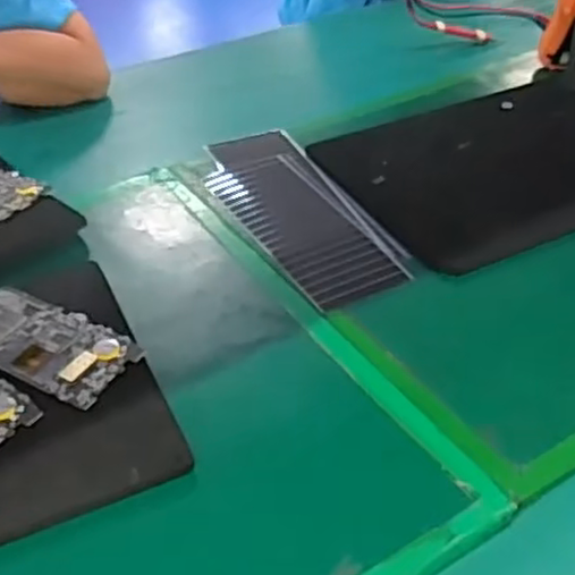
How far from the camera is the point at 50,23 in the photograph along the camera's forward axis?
36.11 inches

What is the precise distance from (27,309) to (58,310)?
0.025 m

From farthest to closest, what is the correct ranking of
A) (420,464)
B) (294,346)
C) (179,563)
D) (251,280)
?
(251,280) → (294,346) → (420,464) → (179,563)

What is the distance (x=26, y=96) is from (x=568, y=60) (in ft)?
2.169

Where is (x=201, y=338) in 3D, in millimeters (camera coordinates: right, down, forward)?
(-69, 40, 631)

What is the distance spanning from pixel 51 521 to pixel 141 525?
56 millimetres

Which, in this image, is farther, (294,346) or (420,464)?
(294,346)

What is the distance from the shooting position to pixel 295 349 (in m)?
0.627

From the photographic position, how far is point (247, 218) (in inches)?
30.29

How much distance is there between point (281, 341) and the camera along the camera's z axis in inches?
24.92

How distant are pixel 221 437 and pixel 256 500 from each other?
5.5 cm

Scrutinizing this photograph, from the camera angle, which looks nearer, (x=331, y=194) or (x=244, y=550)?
(x=244, y=550)

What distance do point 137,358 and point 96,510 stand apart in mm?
131

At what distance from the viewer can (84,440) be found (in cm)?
54.3

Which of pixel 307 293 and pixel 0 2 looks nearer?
pixel 307 293

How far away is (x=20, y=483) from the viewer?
20.35 inches

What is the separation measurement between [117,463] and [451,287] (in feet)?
1.055

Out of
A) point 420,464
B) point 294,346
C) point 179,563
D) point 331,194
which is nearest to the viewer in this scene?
point 179,563

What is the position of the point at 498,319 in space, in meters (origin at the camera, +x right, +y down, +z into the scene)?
(0.174, 0.026, 0.658)

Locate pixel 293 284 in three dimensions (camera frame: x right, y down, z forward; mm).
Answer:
(5, -3, 687)

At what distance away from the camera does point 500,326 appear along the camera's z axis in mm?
651

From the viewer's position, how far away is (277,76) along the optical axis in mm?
1153

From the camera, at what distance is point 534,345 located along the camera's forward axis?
632 mm
